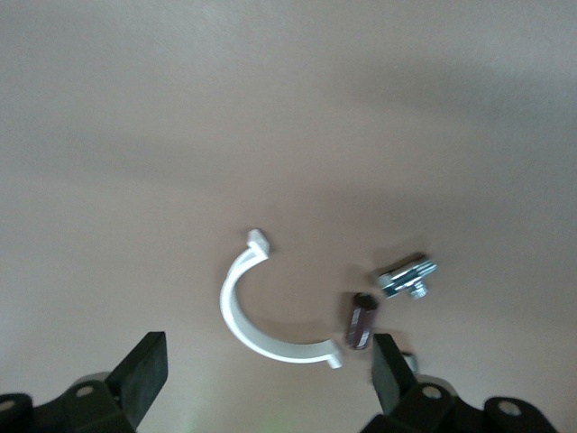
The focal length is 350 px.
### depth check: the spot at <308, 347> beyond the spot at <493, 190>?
Yes.

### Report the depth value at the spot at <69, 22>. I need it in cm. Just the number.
30.0

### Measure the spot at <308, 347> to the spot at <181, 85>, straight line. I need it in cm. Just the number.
32.9

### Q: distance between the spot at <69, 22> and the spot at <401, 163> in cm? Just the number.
31.9

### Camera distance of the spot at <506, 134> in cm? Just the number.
30.6

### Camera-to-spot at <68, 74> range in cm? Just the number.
32.0

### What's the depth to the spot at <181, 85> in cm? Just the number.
31.4

